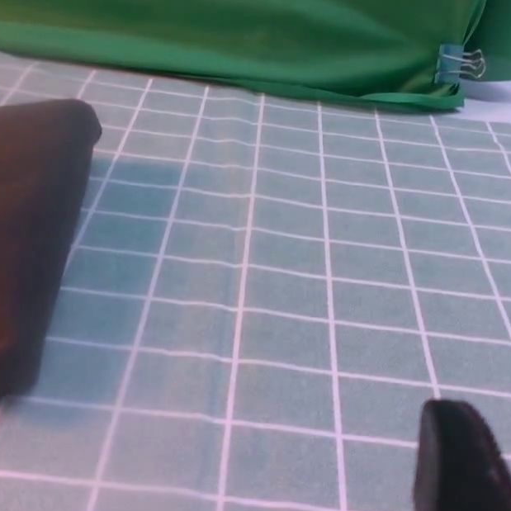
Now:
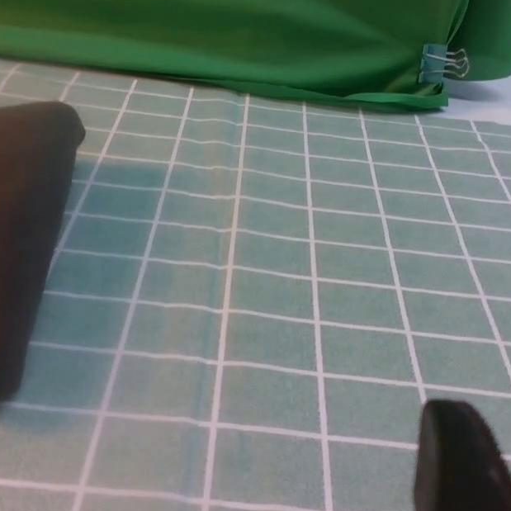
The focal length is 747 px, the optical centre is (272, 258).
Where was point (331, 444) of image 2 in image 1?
[345, 443]
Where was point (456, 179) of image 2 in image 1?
[471, 180]
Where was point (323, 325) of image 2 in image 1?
[337, 325]
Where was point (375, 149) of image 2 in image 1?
[390, 149]
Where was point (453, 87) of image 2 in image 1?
[469, 87]
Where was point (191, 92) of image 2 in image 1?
[206, 91]
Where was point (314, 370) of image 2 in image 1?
[329, 369]
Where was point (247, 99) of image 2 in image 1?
[262, 98]
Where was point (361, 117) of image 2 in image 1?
[376, 117]
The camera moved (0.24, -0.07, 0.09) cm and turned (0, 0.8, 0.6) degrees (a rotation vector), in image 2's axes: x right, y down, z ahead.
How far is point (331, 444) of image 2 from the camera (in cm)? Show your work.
Match in image 1: (345, 443)
Lens distortion: small
With the camera's turn undone = (345, 443) rotated by (0, -0.8, -0.6) degrees = (336, 442)
Shift in x = 336 − 331 = 5 px, too small to triangulate
Depth ≈ 32.2 cm
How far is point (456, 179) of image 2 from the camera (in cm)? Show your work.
Match in image 1: (471, 180)
Lens distortion: small
With the camera's turn undone = (471, 180) rotated by (0, -0.8, -0.6) degrees = (459, 178)
Shift in x = 459 − 456 = 3 px, too small to triangulate
Depth ≈ 54.3 cm
